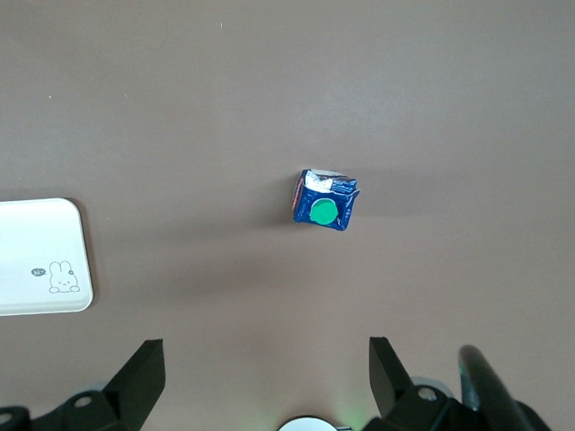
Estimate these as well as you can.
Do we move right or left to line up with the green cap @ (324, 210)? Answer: right
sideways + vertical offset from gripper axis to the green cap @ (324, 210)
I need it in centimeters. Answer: right 5.6; up 3.7
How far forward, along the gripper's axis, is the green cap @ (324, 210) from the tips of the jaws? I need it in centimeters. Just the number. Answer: 26.7
